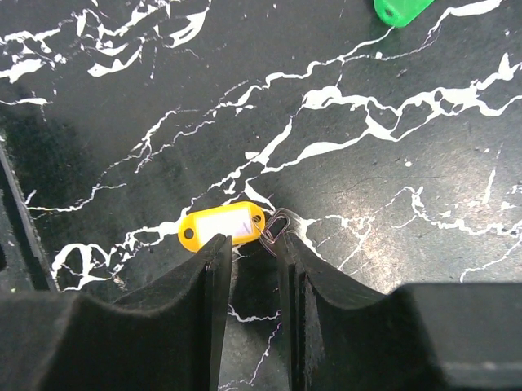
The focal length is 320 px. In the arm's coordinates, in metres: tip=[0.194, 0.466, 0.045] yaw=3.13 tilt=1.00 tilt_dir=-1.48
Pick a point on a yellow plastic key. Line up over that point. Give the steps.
Yellow plastic key: at (240, 220)
Where the gripper would land: (251, 234)
Offset right in the picture ~ -0.006 m
Offset up in the picture ~ 0.008 m
Picture right, in the arm's axes = (cos(yaw), sin(yaw)) = (cos(3.13), sin(3.13)) = (-1.000, 0.012)
Picture up, in the arm's axes = (-sin(yaw), cos(yaw)) = (-0.012, -1.000)
Move = offset right * picture right + offset up * picture up = -0.006 * (-1.000, 0.012) + 0.008 * (-0.012, -1.000) = (0.006, -0.008) m
Target = tip + move = (0.194, 0.466) + (0.006, -0.008) = (0.200, 0.458) m
Length of the move = sqrt(0.006**2 + (-0.008)**2) = 0.010 m
Lined up before the move (within 0.02 m)? 0.010 < 0.02, so yes
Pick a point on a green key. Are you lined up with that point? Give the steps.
Green key: at (390, 15)
Where the gripper would land: (251, 234)
Offset right in the picture ~ 0.076 m
Offset up in the picture ~ 0.116 m
Picture right, in the arm's axes = (cos(yaw), sin(yaw)) = (cos(3.13), sin(3.13)) = (-1.000, 0.012)
Picture up, in the arm's axes = (-sin(yaw), cos(yaw)) = (-0.012, -1.000)
Move = offset right * picture right + offset up * picture up = 0.076 * (-1.000, 0.012) + 0.116 * (-0.012, -1.000) = (-0.077, -0.115) m
Target = tip + move = (0.194, 0.466) + (-0.077, -0.115) = (0.117, 0.351) m
Length of the move = sqrt((-0.077)**2 + (-0.115)**2) = 0.138 m
Lined up (within 0.02 m)? 0.138 >= 0.02, so no
